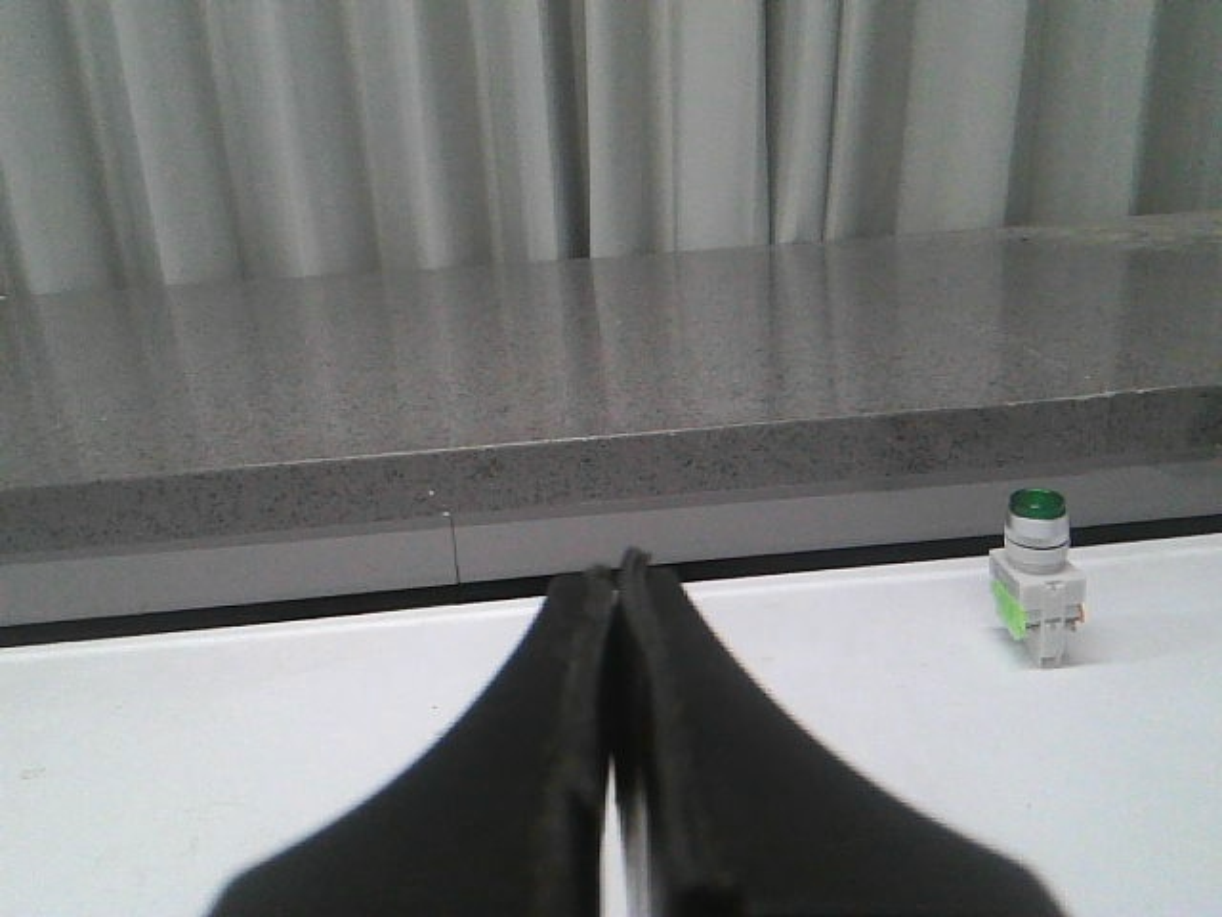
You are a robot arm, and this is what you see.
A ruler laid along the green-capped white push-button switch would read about 8.6 cm.
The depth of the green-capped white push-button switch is 43.6 cm.
